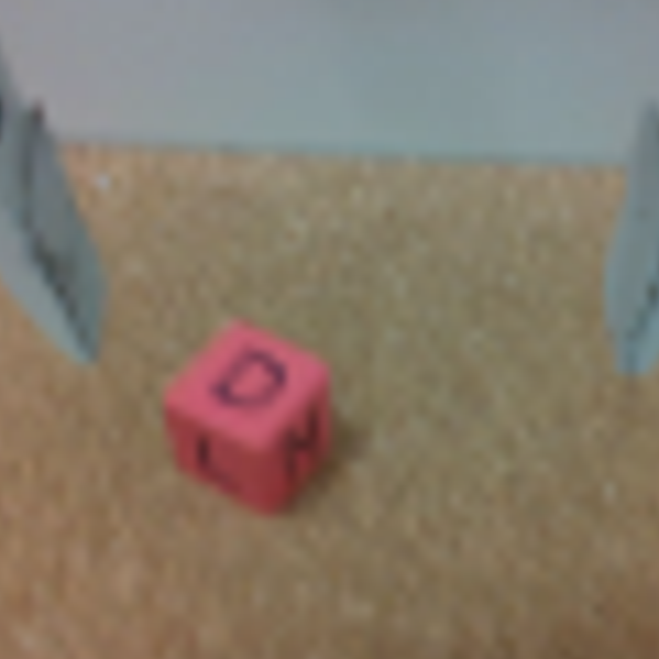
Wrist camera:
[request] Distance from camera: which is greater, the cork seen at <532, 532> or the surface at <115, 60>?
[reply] the surface at <115, 60>
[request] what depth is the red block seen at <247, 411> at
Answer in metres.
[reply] 0.316 m
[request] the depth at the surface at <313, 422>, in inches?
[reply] 12.9 in
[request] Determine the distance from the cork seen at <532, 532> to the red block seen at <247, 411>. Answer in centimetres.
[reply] 8.9 cm
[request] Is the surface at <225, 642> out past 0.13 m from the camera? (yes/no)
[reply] yes
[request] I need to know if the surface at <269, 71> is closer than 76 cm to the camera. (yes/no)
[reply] yes
